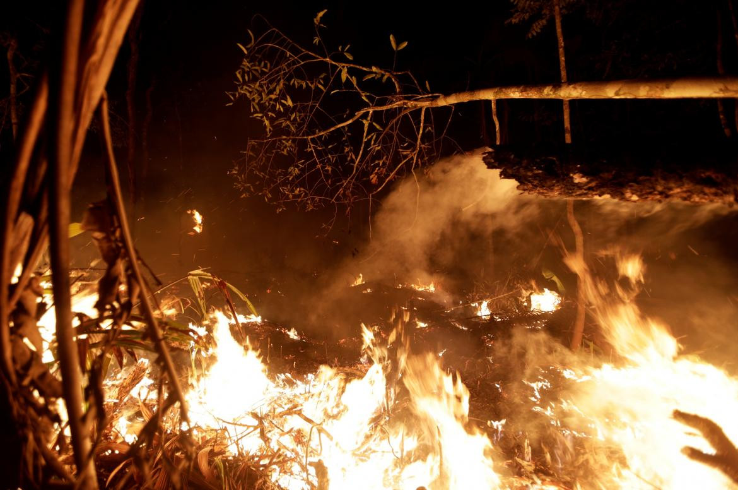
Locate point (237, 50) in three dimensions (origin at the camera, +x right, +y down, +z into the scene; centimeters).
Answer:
(-361, -534, 877)

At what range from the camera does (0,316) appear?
2.72ft

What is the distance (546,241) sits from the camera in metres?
8.91

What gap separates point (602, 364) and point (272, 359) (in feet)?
19.3

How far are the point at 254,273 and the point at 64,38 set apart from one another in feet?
31.0

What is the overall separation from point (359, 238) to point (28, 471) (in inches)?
358

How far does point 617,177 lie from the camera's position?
2336mm

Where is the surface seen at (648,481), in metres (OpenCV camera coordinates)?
(3.11, 2.63, 3.56)

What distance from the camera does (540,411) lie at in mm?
4723

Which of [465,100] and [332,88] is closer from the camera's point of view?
[465,100]

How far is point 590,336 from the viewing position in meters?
6.05

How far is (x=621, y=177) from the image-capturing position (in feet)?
7.61

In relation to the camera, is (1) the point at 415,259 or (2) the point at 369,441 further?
(1) the point at 415,259

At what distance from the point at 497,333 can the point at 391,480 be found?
377 centimetres

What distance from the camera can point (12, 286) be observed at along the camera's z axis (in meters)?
0.91

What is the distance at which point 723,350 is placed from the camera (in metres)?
5.22

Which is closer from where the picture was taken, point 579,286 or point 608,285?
point 579,286

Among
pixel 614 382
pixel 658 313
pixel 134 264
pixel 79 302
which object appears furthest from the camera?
pixel 658 313

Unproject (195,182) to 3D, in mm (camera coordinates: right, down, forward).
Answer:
(-5178, -1858, 9555)

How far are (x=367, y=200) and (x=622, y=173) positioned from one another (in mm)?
8092

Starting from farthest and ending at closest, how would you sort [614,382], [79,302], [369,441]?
1. [614,382]
2. [369,441]
3. [79,302]

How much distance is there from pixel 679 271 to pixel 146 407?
983 cm

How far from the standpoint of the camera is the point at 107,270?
1063 millimetres
